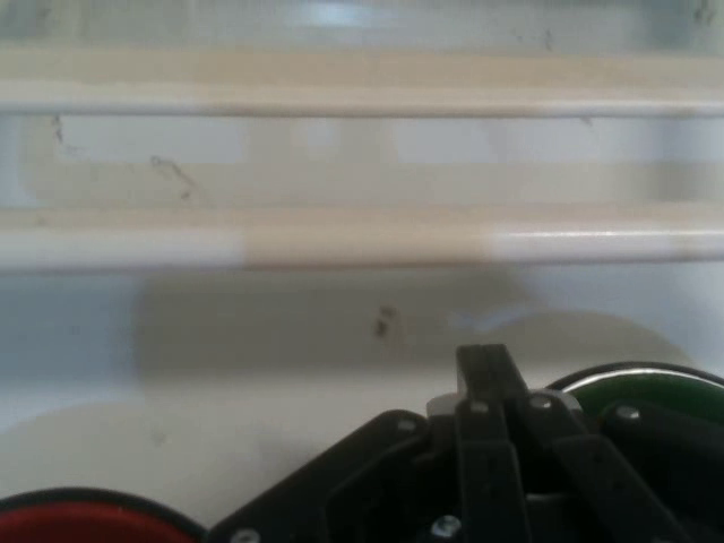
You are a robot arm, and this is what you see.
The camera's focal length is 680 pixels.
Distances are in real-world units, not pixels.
How far are point column 393, row 347 and point column 560, row 75 from each other? Use a full sentence.
Answer: Point column 560, row 75 lies at a distance from point column 393, row 347 of about 159 mm.
How far off is point column 505, row 256 from point column 226, row 508? Use a full sentence.
Answer: Between point column 226, row 508 and point column 505, row 256, the distance is 171 mm.
Could you estimate how far point column 68, row 371 is from the camera? Use a full sentence.
Answer: The range from the camera to point column 68, row 371 is 298 mm.
Which is at less depth: point column 393, row 347 or point column 442, row 97? Use a full sentence.
Answer: Between point column 393, row 347 and point column 442, row 97, the one closer to the camera is point column 442, row 97.
In this picture, how far from the camera is point column 226, row 508? Use a full sentence.
Answer: From the lens, point column 226, row 508 is about 283 mm away.
